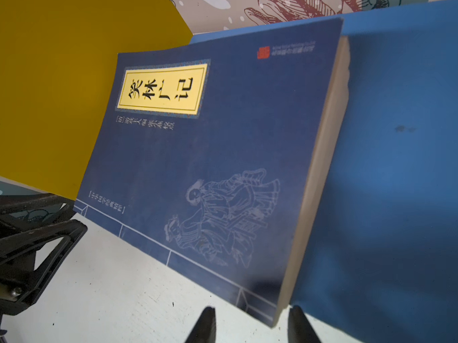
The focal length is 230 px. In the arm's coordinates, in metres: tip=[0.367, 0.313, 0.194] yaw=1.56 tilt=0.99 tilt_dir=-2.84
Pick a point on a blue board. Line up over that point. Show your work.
Blue board: pixel (437, 271)
Spot straight below the gripper: (255, 316)
Gap right in the image ≈ 0.077 m
Gap up in the image ≈ 0.017 m
Image right, in the arm's axes = (cos(yaw), sin(yaw)) = (cos(1.56), sin(1.56)) = (0.011, 1.000)
Image up, in the arm's axes = (-sin(yaw), cos(yaw)) = (-1.000, 0.011)
Move = gap right × image right + gap up × image up = 0.077 × (0.011, 1.000) + 0.017 × (-1.000, 0.011) = (-0.016, 0.077) m
Goal = tip + move = (0.367, 0.313) + (-0.016, 0.077) = (0.351, 0.390) m
Distance to move = √((-0.016)² + 0.077²) = 0.079 m
Lined up before the move (within 0.02 m)? 0.079 ≥ 0.02, so no
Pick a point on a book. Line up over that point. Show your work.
Book: pixel (204, 179)
Spot straight below the gripper: (255, 316)
Gap right in the image ≈ -0.025 m
Gap up in the image ≈ 0.064 m
Image right, in the arm's axes = (cos(yaw), sin(yaw)) = (cos(1.56), sin(1.56)) = (0.011, 1.000)
Image up, in the arm's axes = (-sin(yaw), cos(yaw)) = (-1.000, 0.011)
Move = gap right × image right + gap up × image up = -0.025 × (0.011, 1.000) + 0.064 × (-1.000, 0.011) = (-0.064, -0.024) m
Goal = tip + move = (0.367, 0.313) + (-0.064, -0.024) = (0.303, 0.289) m
Distance to move = √((-0.064)² + (-0.024)²) = 0.068 m
Lined up before the move (within 0.02 m)? 0.068 ≥ 0.02, so no
